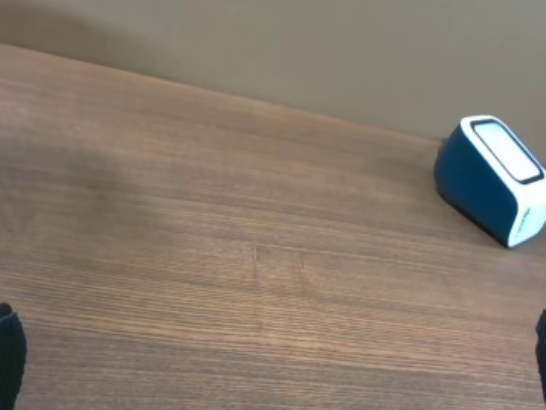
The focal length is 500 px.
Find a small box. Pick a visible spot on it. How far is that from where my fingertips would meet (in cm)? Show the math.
Where the fingertips would meet: at (276, 329), depth ≈ 9.5 cm
Small box: at (496, 183), depth ≈ 48.6 cm
Forward = object depth - fingertip depth = 48.6 - 9.5 = 39.1 cm
Right of the fingertips ≈ 21.3 cm
Down from the fingertips ≈ -0.5 cm
Straight-line distance = √(forward² + right² + down²) = √(39.1² + 21.3² + (-0.5)²) = 44.5 cm
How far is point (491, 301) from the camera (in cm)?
41.5
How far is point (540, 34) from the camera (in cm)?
62.9
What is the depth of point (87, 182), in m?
0.399
